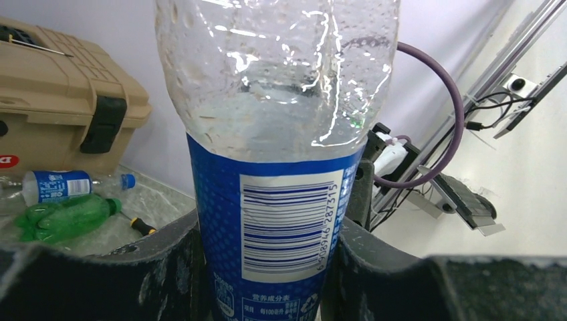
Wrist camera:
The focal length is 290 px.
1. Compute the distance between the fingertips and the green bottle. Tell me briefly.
It's 40.2 centimetres.
